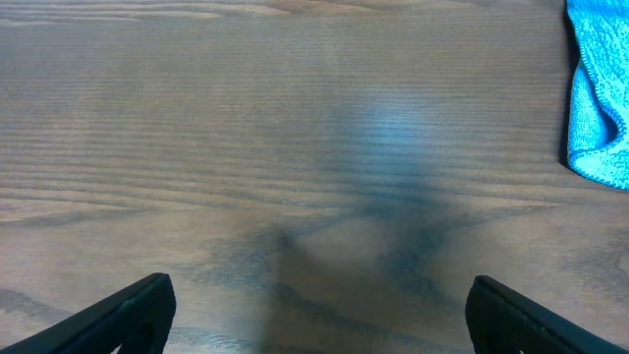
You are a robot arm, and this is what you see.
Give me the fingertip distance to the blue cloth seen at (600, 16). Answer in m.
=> 0.307
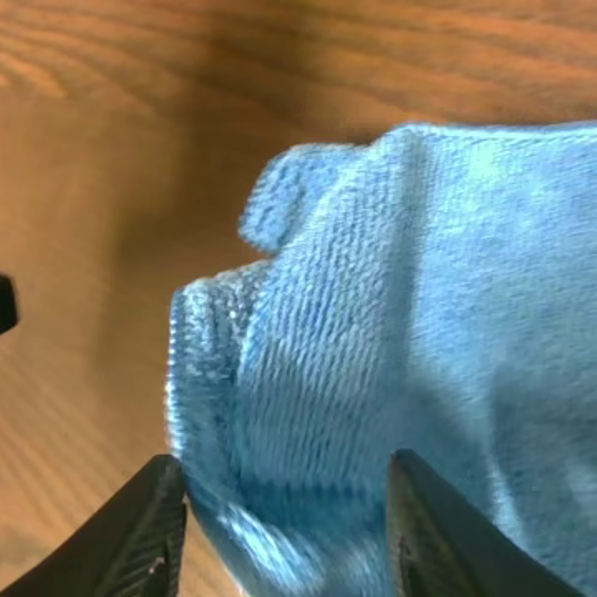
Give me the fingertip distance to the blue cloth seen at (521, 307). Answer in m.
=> 0.078
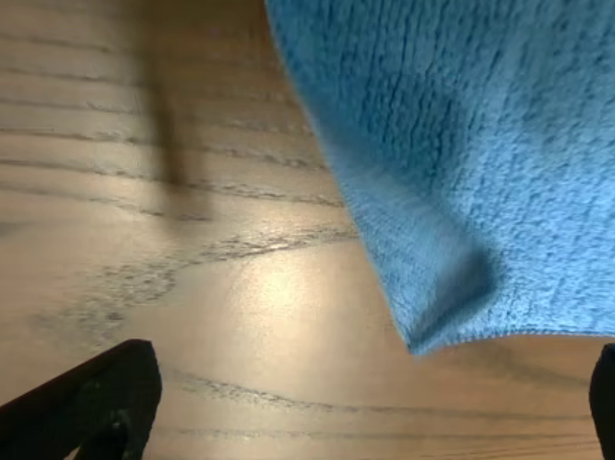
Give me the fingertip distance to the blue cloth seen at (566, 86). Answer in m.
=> 0.086
